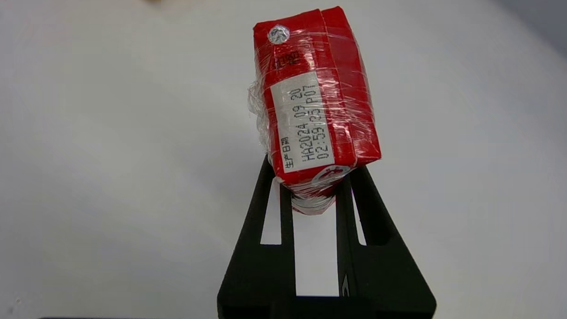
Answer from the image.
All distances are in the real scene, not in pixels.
d(the point at column 487, row 25, the point at column 8, row 32) ... 46.9 centimetres
est. distance the point at column 424, row 248 to the point at column 493, row 157 ... 12.6 centimetres
camera-to-point at column 391, row 103 distance ... 27.4 centimetres
farthest of the point at column 8, row 32 and the point at column 487, row 25 ... The point at column 487, row 25
distance from camera to the point at column 145, row 265 ... 17.3 centimetres
farther item, the point at column 121, row 79 vs the point at column 493, row 157 ... The point at column 493, row 157
the point at column 424, row 248 depth estimate ... 22.3 centimetres
spatial distance the point at column 391, row 103 to the point at column 145, row 265 ... 23.4 centimetres
